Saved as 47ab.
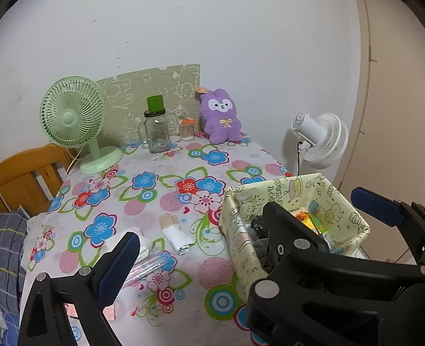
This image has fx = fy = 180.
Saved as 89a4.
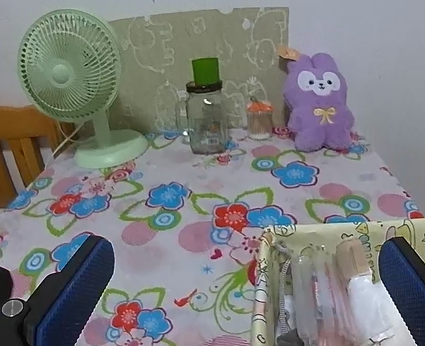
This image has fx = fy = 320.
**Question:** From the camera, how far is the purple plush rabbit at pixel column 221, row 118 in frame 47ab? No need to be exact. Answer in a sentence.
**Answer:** From the lens, the purple plush rabbit at pixel column 221, row 118 in frame 47ab is about 60cm away.

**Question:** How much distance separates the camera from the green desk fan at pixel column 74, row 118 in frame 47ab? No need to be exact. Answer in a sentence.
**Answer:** Measured from the camera, the green desk fan at pixel column 74, row 118 in frame 47ab is 35cm away.

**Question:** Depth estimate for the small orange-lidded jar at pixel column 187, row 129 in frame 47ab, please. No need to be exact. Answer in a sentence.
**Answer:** The small orange-lidded jar at pixel column 187, row 129 in frame 47ab is at a depth of 63cm.

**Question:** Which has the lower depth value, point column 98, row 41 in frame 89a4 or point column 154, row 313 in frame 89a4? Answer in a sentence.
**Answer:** Of point column 154, row 313 in frame 89a4 and point column 98, row 41 in frame 89a4, the one nearer the lens is point column 154, row 313 in frame 89a4.

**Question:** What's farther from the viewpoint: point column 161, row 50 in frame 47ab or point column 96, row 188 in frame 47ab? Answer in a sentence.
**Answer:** Comparing point column 161, row 50 in frame 47ab with point column 96, row 188 in frame 47ab, the object at greater depth is point column 161, row 50 in frame 47ab.

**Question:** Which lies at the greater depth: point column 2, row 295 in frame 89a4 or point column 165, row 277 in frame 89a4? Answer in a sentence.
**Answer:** Between point column 2, row 295 in frame 89a4 and point column 165, row 277 in frame 89a4, the object deeper in the scene is point column 165, row 277 in frame 89a4.

